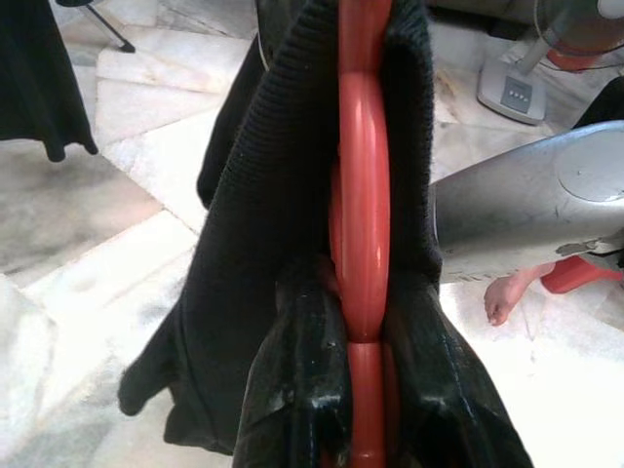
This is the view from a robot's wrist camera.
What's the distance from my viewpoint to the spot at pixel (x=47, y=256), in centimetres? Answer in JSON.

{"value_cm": 81.2}

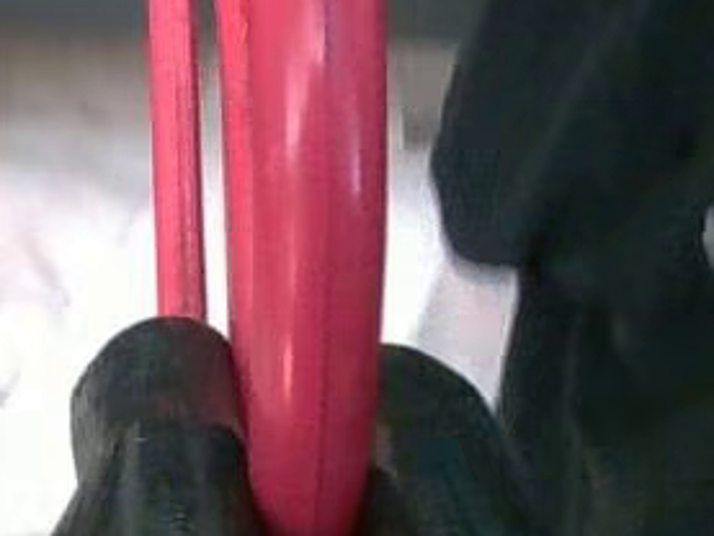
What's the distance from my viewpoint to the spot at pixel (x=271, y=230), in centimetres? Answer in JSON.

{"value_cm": 6.6}

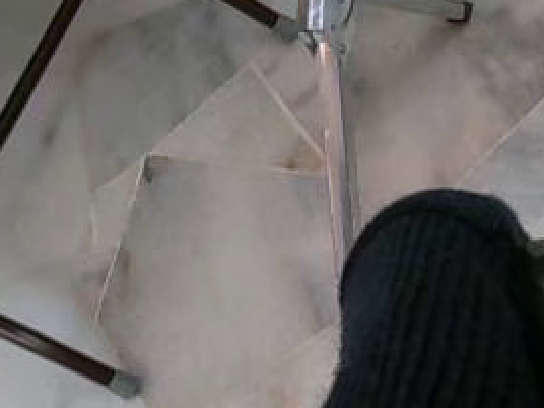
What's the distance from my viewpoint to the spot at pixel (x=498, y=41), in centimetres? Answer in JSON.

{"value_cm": 91.3}

